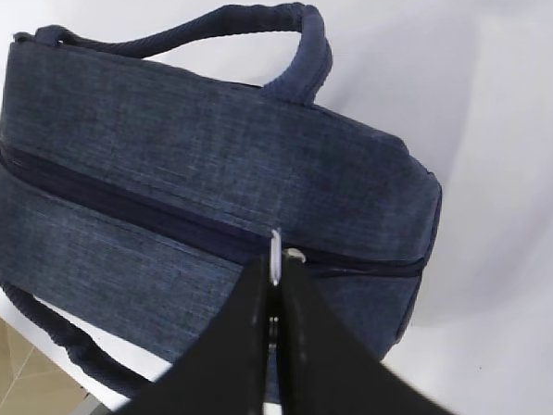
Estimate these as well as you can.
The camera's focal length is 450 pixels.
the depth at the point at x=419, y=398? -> around 6.4 centimetres
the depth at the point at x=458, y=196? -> around 34.2 centimetres
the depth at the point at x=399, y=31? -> around 35.7 centimetres
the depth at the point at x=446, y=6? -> around 35.0 centimetres
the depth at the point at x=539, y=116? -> around 33.1 centimetres
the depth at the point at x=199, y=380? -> around 6.8 centimetres
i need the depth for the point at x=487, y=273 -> around 33.6 centimetres
